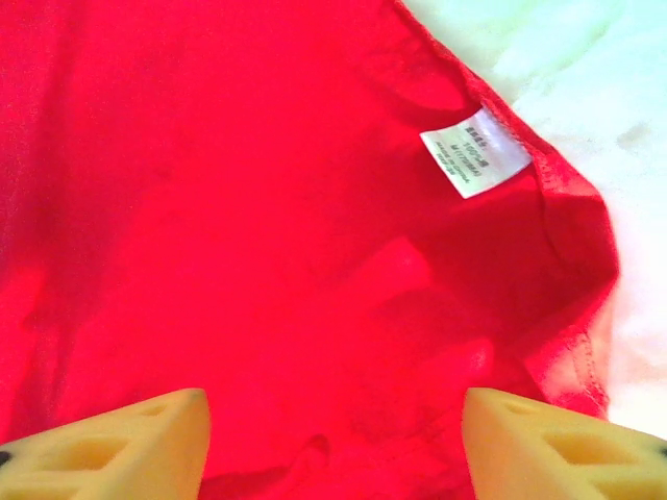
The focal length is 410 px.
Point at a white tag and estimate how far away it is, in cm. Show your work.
Pixel: (474, 149)
Edge pixels: (443, 170), (505, 129)
Size in pixels = √((505 - 443)² + (170 - 129)²) = 74 px
Real size ≈ 2.9 cm
Distance from the camera = focal length × real size / size in pixels = 410 × 2.9 / 74 = 16.1 cm
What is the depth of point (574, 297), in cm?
14.3
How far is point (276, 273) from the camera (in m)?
0.202
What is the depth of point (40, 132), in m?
0.297
